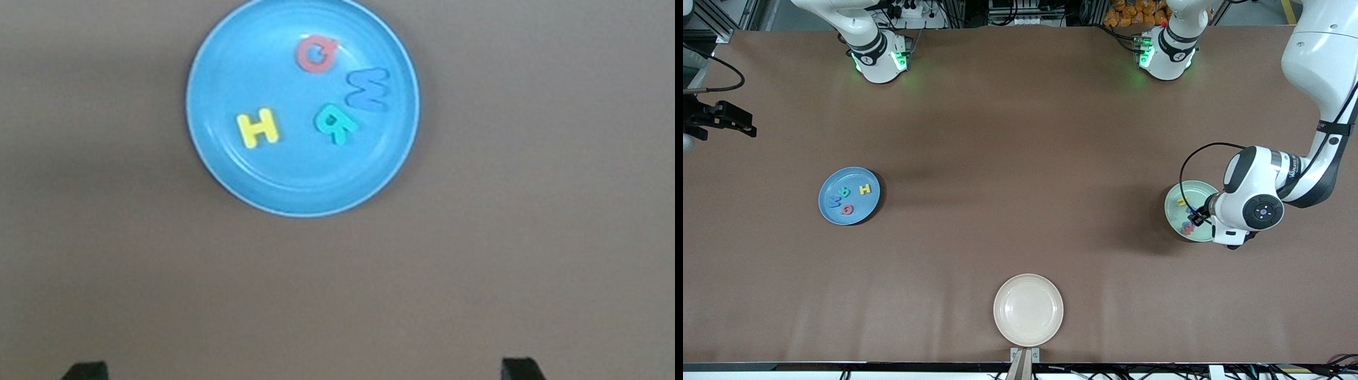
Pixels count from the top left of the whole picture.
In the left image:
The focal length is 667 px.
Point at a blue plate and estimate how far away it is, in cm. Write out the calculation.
Position in the image: (229, 160)
Edge pixels: (186, 103), (420, 103)
Size in the image = 420 - 186 = 234 px
True size ≈ 20.0 cm
Depth = focal length × true size / size in the image = 667 × 20.0 / 234 = 57.0 cm
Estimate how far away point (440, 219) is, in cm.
62.0
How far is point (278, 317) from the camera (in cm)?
63.7
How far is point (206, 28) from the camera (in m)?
0.575
